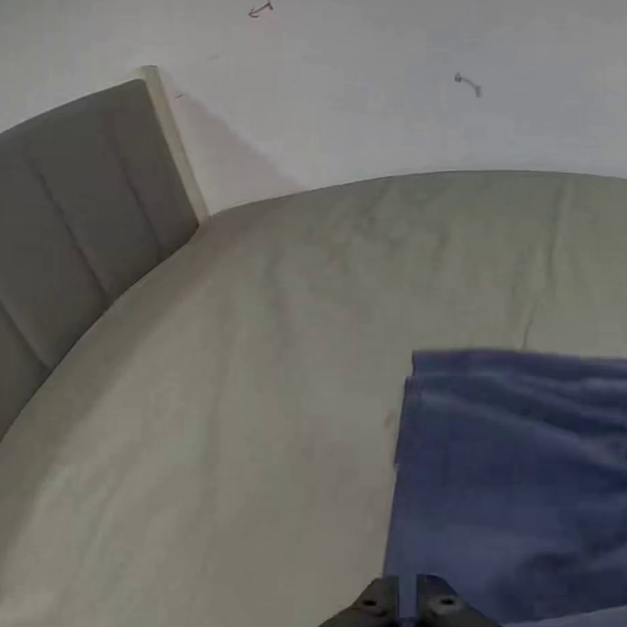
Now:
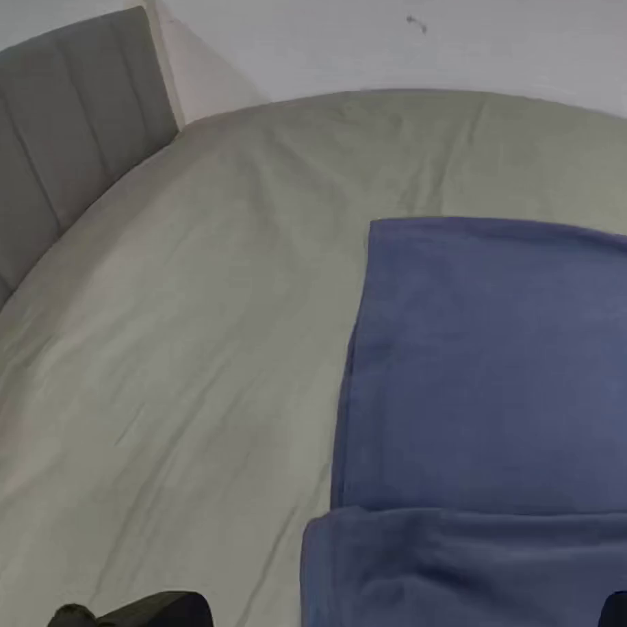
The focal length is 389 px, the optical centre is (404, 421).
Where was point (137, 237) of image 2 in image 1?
[84, 447]
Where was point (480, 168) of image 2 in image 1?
[560, 357]
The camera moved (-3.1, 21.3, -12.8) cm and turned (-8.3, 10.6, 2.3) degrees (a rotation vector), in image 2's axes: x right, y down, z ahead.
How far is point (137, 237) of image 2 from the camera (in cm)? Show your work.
Same point in image 1: (84, 447)
Lens distortion: too large to triangulate
Depth: about 35.0 cm
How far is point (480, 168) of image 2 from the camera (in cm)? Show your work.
Same point in image 1: (560, 357)
Lens distortion: too large to triangulate
Depth: about 39.2 cm
